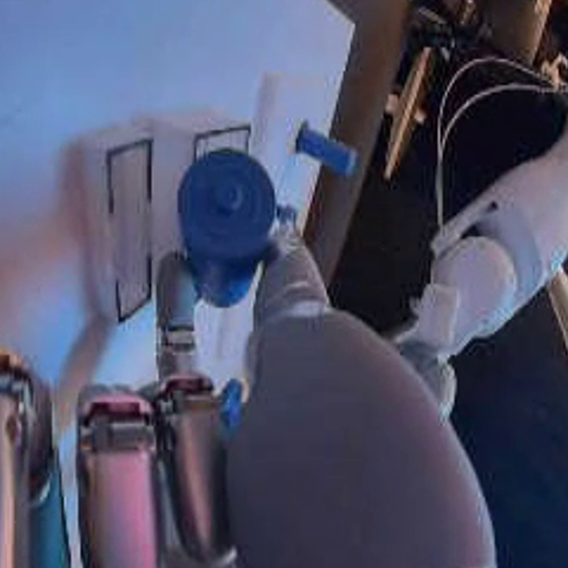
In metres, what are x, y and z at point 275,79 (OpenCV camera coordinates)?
(-0.003, -0.100, 0.183)

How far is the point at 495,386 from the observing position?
138.5cm

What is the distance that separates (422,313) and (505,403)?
1442 millimetres

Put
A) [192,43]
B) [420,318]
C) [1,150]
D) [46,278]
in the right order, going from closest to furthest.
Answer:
1. [1,150]
2. [46,278]
3. [192,43]
4. [420,318]

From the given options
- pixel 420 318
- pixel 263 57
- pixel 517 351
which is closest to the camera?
pixel 263 57

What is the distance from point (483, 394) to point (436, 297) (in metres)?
1.363

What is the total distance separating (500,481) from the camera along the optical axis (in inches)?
42.92

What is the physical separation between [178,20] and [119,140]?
48 mm

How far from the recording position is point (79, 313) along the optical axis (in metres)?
0.107

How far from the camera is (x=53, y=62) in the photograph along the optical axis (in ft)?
0.223

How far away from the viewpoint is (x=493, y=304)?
29.4 centimetres

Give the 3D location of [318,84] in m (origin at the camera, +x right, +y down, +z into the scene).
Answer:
(0.030, -0.131, 0.247)

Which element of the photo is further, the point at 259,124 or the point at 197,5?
the point at 259,124

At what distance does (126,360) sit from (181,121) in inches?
3.72

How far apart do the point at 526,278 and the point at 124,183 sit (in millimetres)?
380

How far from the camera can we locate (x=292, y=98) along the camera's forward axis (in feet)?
0.698

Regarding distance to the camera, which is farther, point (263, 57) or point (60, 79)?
point (263, 57)

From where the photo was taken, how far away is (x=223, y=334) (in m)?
0.252

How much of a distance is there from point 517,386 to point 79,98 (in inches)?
75.01

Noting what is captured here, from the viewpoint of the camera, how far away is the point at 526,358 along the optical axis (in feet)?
5.098

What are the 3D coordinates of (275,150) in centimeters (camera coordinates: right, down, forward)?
(-0.4, -7.3, 21.4)

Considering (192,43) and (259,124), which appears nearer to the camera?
(192,43)

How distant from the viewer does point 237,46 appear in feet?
0.463
